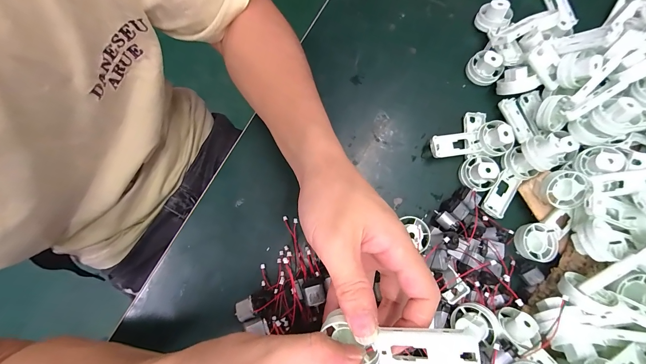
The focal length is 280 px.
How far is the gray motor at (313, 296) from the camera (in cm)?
25.2
